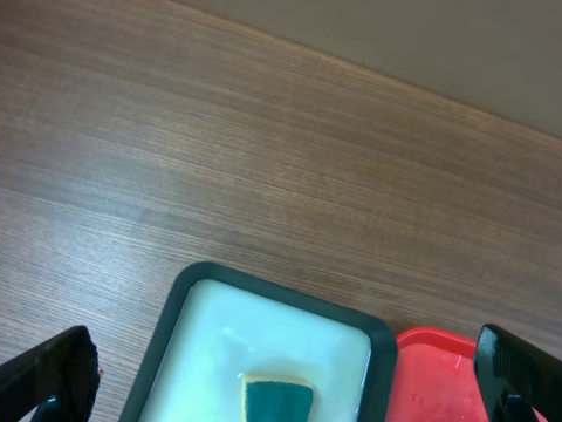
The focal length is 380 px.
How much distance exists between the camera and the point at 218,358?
0.320 m

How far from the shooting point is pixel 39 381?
0.075 m

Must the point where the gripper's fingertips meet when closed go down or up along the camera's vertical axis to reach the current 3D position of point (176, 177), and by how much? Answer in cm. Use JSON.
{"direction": "up", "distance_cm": 6.7}

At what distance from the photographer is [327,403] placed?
317mm

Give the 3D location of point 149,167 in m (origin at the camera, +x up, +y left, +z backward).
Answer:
(0.043, 0.129, -0.374)

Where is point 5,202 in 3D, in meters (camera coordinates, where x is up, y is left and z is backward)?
(0.008, 0.251, -0.346)

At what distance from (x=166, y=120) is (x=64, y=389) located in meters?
0.343

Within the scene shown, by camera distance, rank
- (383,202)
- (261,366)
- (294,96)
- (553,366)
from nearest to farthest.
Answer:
(553,366) → (261,366) → (383,202) → (294,96)

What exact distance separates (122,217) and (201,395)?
0.566ft

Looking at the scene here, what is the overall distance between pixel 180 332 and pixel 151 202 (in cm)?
12.4

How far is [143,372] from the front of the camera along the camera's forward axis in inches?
12.12

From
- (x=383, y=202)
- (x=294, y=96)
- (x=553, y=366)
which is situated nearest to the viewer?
(x=553, y=366)

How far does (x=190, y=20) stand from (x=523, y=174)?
0.419 metres

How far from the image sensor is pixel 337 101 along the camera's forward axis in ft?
1.392

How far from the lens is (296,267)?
0.358m

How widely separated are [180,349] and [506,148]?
40.7 cm

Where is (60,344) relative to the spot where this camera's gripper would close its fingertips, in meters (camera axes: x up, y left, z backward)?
(0.005, 0.049, 0.012)

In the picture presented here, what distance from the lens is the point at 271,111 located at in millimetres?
410

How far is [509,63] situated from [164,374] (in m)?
0.440

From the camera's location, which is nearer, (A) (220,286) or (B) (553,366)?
(B) (553,366)

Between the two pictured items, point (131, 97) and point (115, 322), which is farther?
point (131, 97)

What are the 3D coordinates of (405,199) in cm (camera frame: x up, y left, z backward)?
(1.2, -13.0, -39.4)

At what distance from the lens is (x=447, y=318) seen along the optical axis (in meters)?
0.357

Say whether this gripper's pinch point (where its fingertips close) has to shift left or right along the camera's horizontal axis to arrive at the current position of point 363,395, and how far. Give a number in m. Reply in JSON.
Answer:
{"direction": "right", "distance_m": 0.070}

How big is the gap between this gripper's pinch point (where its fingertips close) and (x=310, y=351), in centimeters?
25.1

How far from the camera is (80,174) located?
363mm

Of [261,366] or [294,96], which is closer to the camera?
[261,366]
